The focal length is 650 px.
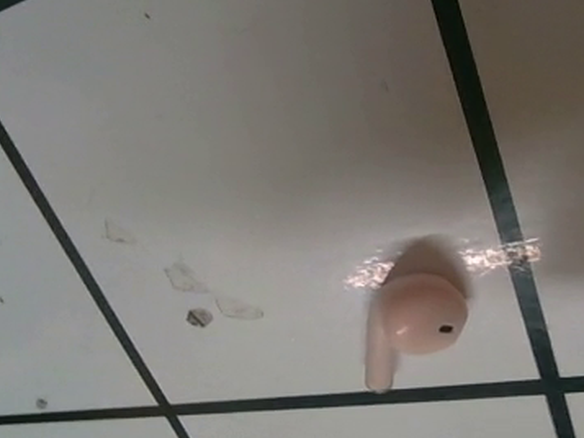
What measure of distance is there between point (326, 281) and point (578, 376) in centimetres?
5.3

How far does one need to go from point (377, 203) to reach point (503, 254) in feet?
0.080

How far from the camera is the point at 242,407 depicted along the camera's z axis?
15.9 centimetres

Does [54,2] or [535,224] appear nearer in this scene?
[535,224]

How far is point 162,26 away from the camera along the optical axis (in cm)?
12.0

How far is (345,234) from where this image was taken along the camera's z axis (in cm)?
12.3

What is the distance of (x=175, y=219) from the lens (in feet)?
0.457

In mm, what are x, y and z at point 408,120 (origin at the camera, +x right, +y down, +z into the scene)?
(20, -16, 108)

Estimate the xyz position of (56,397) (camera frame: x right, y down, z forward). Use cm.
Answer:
(-6.6, 5.1, 18.9)

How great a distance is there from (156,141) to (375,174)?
45mm

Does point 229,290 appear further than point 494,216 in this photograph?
Yes

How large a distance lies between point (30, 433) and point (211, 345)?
8.8 centimetres

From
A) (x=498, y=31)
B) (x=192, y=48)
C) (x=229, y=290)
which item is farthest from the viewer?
(x=229, y=290)

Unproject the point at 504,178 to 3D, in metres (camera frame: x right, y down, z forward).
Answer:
(0.036, -0.007, 0.105)

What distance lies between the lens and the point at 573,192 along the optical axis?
0.101 meters

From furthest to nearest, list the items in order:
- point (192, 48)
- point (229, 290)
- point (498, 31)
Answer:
1. point (229, 290)
2. point (192, 48)
3. point (498, 31)

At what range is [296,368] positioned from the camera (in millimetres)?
145

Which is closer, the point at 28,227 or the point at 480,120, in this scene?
the point at 480,120

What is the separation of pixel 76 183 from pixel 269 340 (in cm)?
5.3

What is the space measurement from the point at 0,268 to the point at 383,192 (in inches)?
4.15

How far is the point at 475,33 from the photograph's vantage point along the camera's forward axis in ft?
0.319

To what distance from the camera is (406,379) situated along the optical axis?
0.134 meters

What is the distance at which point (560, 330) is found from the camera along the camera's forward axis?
0.372 ft
